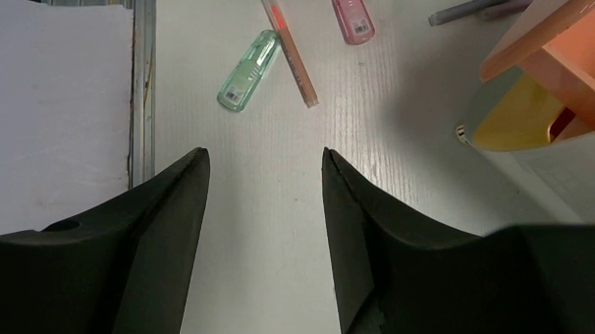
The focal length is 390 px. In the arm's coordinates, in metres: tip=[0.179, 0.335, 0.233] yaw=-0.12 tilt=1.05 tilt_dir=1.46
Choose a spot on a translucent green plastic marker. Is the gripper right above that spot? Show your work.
Translucent green plastic marker: at (247, 70)
Where the gripper would land: (276, 170)
Offset right in the picture ≈ -0.027 m
Offset up in the picture ≈ 0.094 m
Picture right, in the arm's axes = (cos(yaw), sin(yaw)) = (cos(-0.12), sin(-0.12)) = (0.993, -0.120)
Picture up, in the arm's axes = (-sin(yaw), cos(yaw)) = (0.120, 0.993)
Move = offset right × picture right + offset up × picture up = -0.027 × (0.993, -0.120) + 0.094 × (0.120, 0.993) = (-0.016, 0.097) m
Goal = tip + move = (0.179, 0.335) + (-0.016, 0.097) = (0.163, 0.432) m
Distance to move = √((-0.016)² + 0.097²) = 0.098 m
Lined up (within 0.02 m)? 0.098 ≥ 0.02, so no
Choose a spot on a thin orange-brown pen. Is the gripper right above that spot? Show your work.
Thin orange-brown pen: at (291, 51)
Where the gripper would land: (276, 170)
Offset right in the picture ≈ 0.014 m
Offset up in the picture ≈ 0.112 m
Picture right, in the arm's axes = (cos(yaw), sin(yaw)) = (cos(-0.12), sin(-0.12)) = (0.993, -0.120)
Picture up, in the arm's axes = (-sin(yaw), cos(yaw)) = (0.120, 0.993)
Move = offset right × picture right + offset up × picture up = 0.014 × (0.993, -0.120) + 0.112 × (0.120, 0.993) = (0.027, 0.110) m
Goal = tip + move = (0.179, 0.335) + (0.027, 0.110) = (0.206, 0.445) m
Distance to move = √(0.027² + 0.110²) = 0.113 m
Lined up (within 0.02 m)? 0.113 ≥ 0.02, so no
